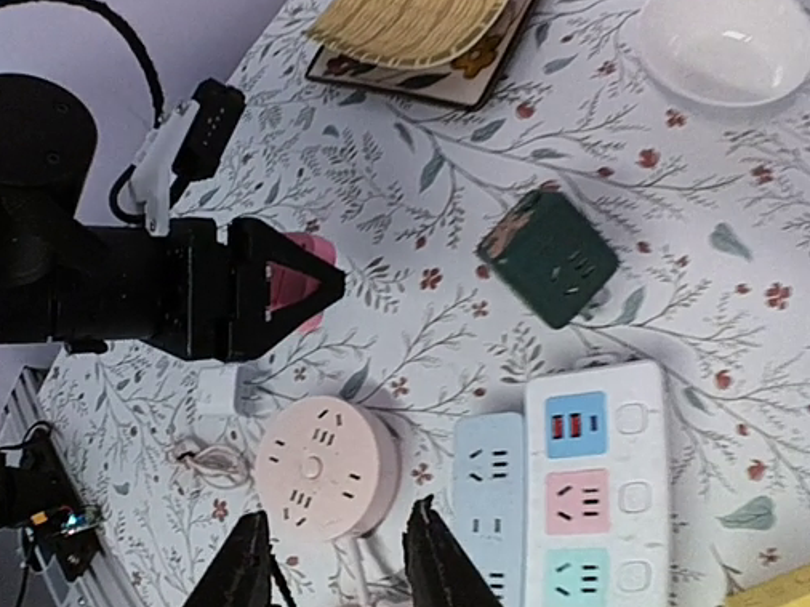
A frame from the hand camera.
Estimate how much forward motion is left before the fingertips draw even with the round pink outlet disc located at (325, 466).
Still 186mm.

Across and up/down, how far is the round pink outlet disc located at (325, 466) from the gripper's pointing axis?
It's 4mm to the left and 182mm down.

